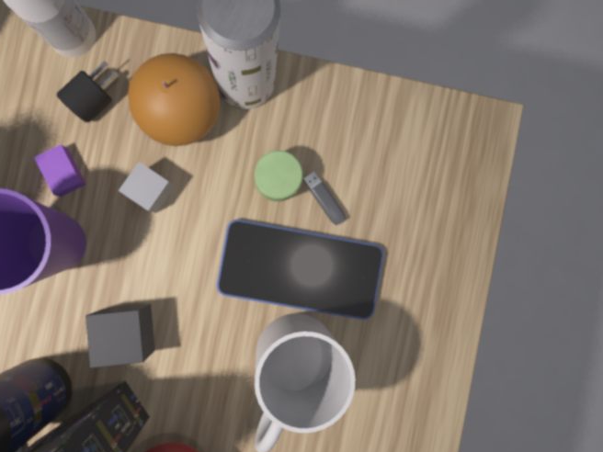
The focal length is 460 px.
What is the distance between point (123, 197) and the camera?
0.411 meters

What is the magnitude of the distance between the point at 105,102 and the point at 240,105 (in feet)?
0.380

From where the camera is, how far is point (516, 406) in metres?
1.157

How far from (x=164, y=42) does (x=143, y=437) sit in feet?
1.168

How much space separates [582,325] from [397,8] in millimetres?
919

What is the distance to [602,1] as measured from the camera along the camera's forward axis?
1.224 metres

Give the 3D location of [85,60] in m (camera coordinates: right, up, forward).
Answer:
(-0.195, 0.149, 0.414)

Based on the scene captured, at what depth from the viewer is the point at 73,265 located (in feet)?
1.306

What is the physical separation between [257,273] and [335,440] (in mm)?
169

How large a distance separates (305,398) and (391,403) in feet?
0.287

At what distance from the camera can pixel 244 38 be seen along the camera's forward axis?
0.292 metres

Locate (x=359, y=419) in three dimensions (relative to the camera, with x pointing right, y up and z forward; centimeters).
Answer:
(5.3, -17.7, 42.1)

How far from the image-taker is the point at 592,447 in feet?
3.836

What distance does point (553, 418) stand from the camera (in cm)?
116.4

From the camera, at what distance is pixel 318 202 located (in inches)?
16.57

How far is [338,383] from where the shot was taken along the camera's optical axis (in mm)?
367

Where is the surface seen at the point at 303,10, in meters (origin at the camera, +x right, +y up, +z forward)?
(0.005, 0.529, 1.155)
